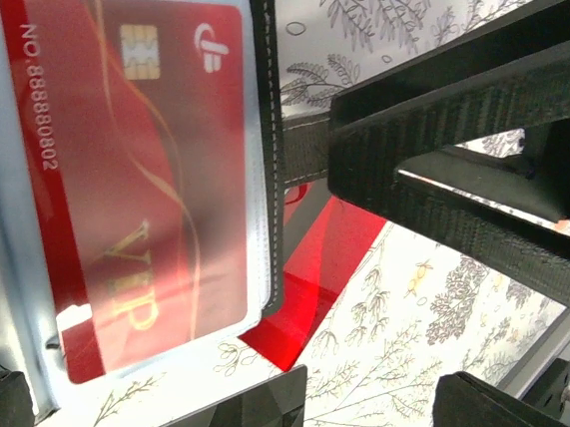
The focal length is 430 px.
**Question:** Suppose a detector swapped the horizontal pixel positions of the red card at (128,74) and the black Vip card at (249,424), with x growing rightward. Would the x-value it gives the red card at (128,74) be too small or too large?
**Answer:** Too large.

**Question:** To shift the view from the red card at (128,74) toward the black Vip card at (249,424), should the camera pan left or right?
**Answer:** Right.

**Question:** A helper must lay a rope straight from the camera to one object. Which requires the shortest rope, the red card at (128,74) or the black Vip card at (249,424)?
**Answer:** The red card.

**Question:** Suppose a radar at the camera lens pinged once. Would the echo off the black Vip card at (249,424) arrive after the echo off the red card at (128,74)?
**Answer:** Yes.

